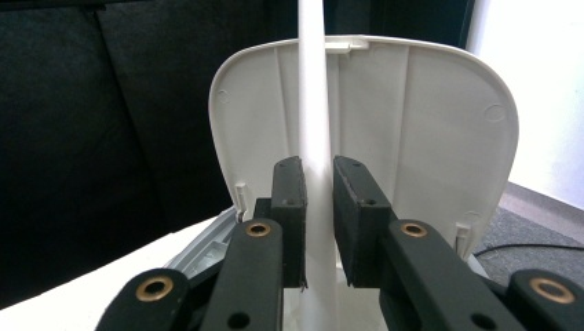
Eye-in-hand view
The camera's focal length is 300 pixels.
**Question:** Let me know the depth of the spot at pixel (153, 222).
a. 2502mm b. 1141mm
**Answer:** b

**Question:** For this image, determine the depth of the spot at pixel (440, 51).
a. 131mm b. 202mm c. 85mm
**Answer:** a

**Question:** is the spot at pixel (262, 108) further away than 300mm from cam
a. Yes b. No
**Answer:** b

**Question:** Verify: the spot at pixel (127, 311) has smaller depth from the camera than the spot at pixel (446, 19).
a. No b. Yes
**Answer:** b

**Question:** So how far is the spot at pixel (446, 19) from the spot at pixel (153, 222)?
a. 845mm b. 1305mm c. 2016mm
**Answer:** b

